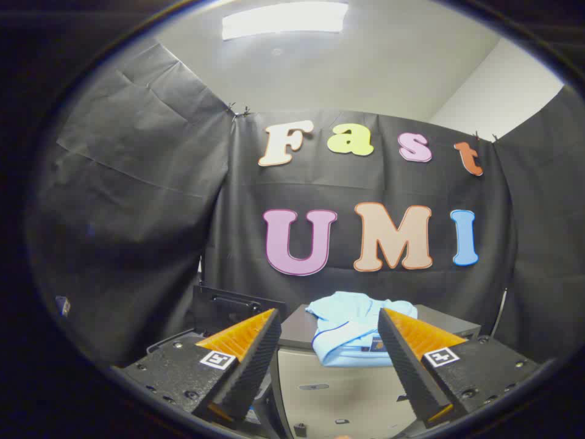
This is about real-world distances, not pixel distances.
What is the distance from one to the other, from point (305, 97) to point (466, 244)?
2.164m

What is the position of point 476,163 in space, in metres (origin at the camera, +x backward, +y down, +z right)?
(-0.714, -0.392, 0.995)

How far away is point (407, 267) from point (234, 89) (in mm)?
2501

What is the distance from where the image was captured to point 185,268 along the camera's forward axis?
2.384 ft

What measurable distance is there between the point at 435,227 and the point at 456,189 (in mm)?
274

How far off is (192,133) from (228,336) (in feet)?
3.279

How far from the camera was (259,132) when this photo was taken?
40.90 inches

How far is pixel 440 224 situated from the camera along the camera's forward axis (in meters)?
0.662

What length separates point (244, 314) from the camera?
53.6 cm

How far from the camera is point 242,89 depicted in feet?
5.739

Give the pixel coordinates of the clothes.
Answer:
(346, 329)

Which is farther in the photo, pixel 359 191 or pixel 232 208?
pixel 232 208

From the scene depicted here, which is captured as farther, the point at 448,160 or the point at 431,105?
the point at 431,105

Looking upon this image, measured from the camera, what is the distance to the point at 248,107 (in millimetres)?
1247

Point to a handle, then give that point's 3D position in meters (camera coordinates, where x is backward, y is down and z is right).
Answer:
(232,308), at (-0.549, 0.308, -0.201)

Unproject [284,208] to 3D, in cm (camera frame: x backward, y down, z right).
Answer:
(-84.3, -5.1, -3.6)

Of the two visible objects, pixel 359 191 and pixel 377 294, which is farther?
pixel 359 191

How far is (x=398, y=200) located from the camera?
730 mm

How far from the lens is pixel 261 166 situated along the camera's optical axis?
93.9cm
